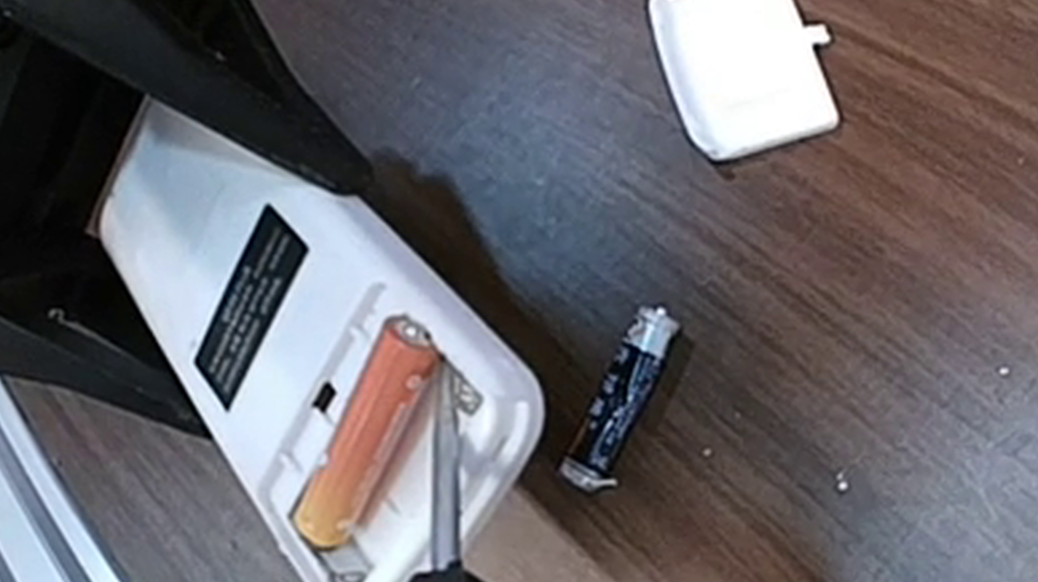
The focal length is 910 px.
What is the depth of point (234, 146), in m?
0.17
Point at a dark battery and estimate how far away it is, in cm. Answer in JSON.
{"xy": [631, 376], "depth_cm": 19.5}
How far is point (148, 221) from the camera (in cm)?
19.1
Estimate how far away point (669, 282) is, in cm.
20.2
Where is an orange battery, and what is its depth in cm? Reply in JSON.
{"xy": [400, 368], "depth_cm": 14.0}
